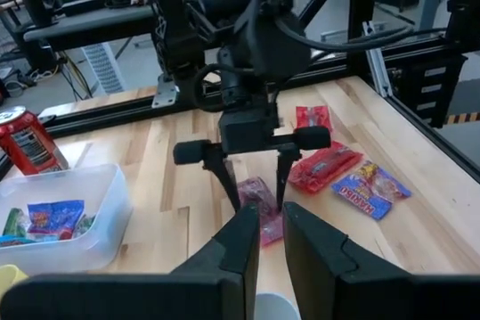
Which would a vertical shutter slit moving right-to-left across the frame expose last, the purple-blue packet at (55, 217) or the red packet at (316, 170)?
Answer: The purple-blue packet.
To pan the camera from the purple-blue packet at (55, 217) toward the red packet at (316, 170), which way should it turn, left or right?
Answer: Right.
